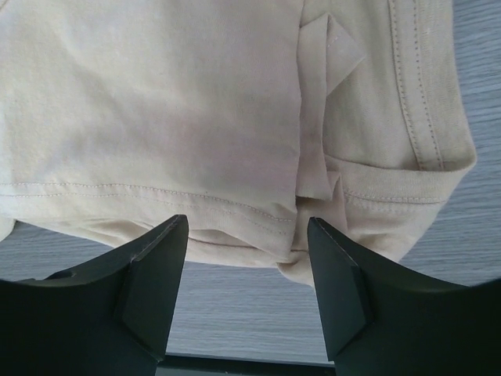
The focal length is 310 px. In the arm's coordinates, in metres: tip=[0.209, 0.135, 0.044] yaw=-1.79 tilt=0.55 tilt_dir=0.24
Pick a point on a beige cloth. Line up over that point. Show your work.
Beige cloth: at (253, 117)
Where the gripper would land: (250, 216)
Gap right in the image: about -0.001 m
Gap up in the image: about 0.049 m
Image right, in the arm's axes = (cos(yaw), sin(yaw)) = (cos(-1.79), sin(-1.79)) = (-0.217, -0.976)
Image up, in the arm's axes = (-sin(yaw), cos(yaw)) = (0.976, -0.217)
Move = gap right * image right + gap up * image up = -0.001 * (-0.217, -0.976) + 0.049 * (0.976, -0.217) = (0.048, -0.010) m
Goal = tip + move = (0.209, 0.135) + (0.048, -0.010) = (0.257, 0.125) m
Distance to move = sqrt(0.048^2 + (-0.010)^2) = 0.049 m
Lined up before moving (within 0.02 m)? 0.049 >= 0.02, so no
